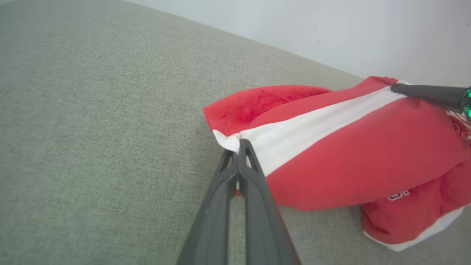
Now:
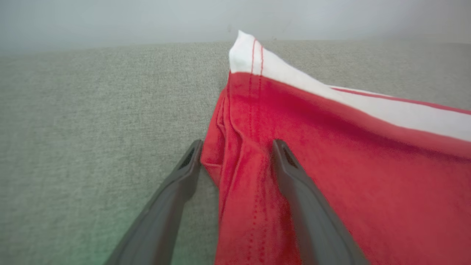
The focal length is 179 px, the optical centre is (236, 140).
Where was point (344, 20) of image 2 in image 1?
[340, 69]
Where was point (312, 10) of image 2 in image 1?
[321, 59]
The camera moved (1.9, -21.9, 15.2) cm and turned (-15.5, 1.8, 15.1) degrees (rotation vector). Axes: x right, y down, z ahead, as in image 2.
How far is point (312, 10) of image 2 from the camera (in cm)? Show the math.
Match in image 1: (321, 59)
Lens distortion: small
Without the rotation = (321, 59) rotated by (15.5, -1.8, -15.1) degrees = (295, -32)
Disparity in y = -32 - 10 = -42 px
Pixels from centre = -32 - 140 = -172 px
Depth = (focal length · move down - pixels from centre · move ahead) / disparity = (179 · (-21.9) - (-172) · 15.2) / (-42) = (-3920.1 - (-2614.4)) / (-42) = -1305.7 / (-42) = 31.1 cm
